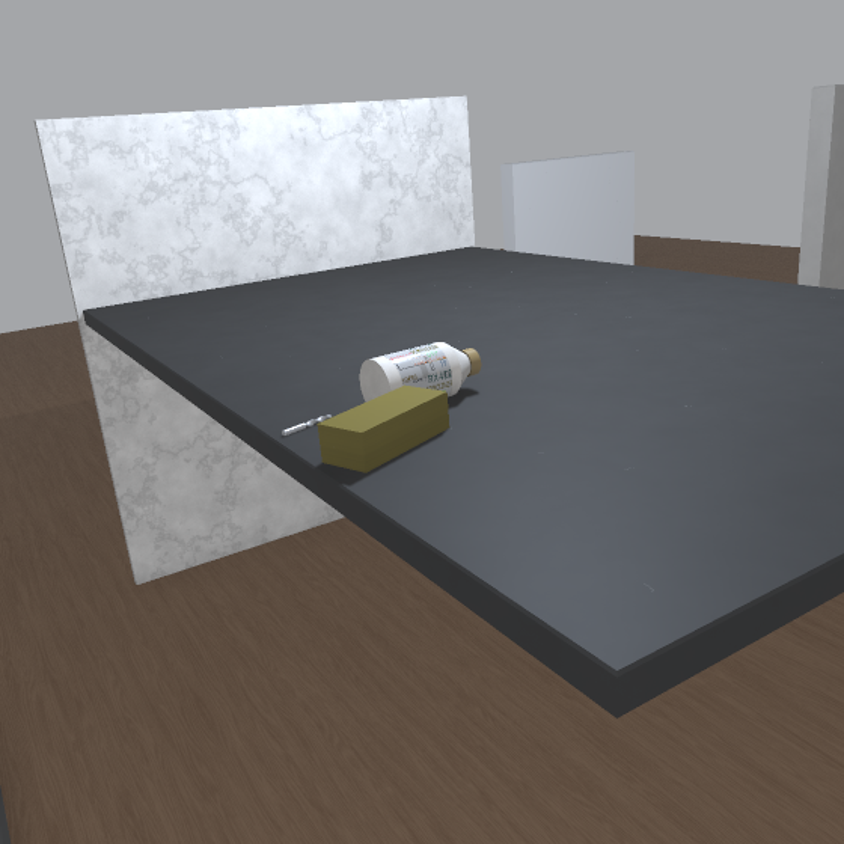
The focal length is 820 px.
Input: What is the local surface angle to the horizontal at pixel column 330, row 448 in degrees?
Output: 90
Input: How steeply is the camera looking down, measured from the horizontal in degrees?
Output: 19
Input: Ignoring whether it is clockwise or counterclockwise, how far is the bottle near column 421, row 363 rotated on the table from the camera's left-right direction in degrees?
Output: 36
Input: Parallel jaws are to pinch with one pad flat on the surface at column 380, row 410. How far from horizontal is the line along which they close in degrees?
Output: 90
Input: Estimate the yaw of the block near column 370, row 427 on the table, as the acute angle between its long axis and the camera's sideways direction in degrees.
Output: 53
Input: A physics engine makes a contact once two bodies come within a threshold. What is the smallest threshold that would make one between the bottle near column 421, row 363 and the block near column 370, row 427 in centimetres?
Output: 0.6
